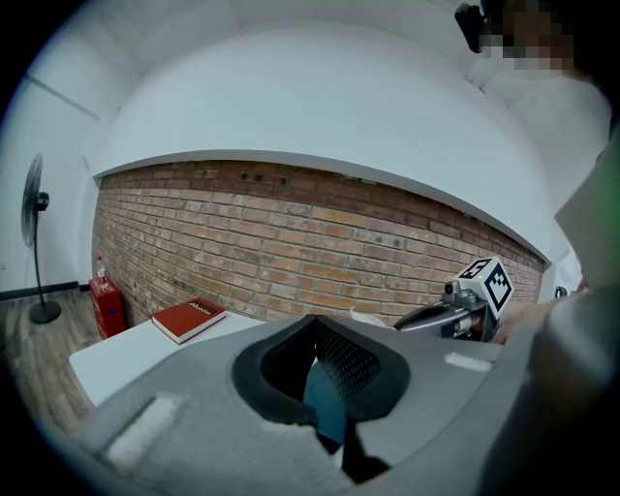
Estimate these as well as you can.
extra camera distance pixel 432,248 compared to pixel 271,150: 12 centimeters
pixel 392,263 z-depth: 58 centimeters
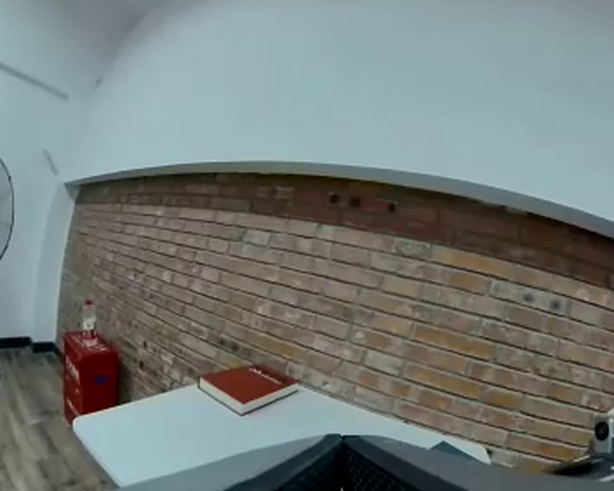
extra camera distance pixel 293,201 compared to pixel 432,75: 25 centimeters
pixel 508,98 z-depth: 59 centimeters
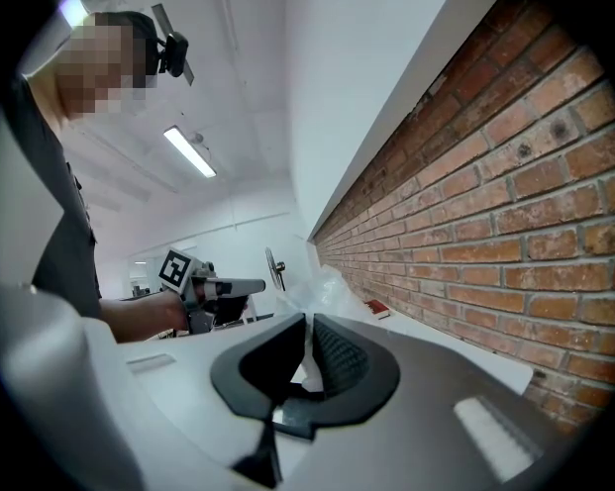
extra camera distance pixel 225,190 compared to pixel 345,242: 191 centimeters
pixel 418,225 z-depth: 43 centimeters
